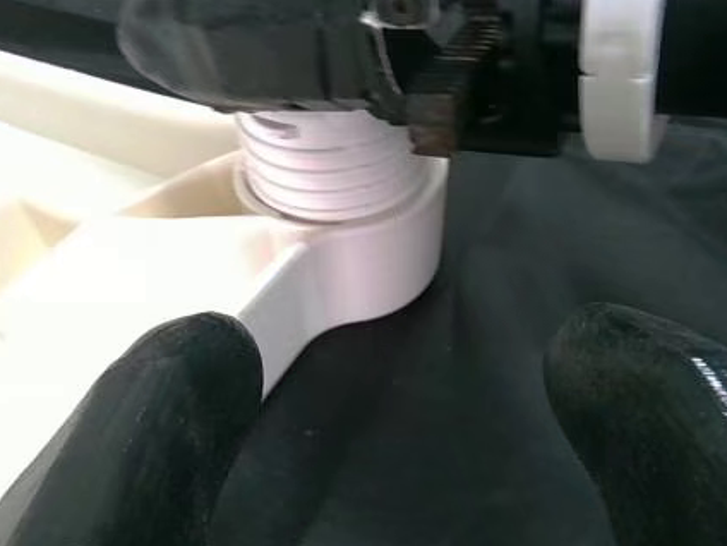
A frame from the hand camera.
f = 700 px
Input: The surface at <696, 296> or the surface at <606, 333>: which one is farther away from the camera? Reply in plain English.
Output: Between the surface at <696, 296> and the surface at <606, 333>, the more distant from the lens is the surface at <696, 296>.
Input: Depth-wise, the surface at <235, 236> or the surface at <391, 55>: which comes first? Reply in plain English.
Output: Between the surface at <235, 236> and the surface at <391, 55>, the one that comes first in depth is the surface at <391, 55>.
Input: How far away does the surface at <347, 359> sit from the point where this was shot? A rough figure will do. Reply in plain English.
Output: Judging by eye, the surface at <347, 359> is 7 in from the camera.
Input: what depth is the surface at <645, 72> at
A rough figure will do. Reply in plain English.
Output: The z-distance from the camera to the surface at <645, 72> is 4 in.
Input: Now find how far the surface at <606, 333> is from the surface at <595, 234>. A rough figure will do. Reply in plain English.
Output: The distance from the surface at <595, 234> to the surface at <606, 333> is 5 in.
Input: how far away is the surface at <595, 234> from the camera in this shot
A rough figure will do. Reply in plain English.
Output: Measured from the camera, the surface at <595, 234> is 8 in away.
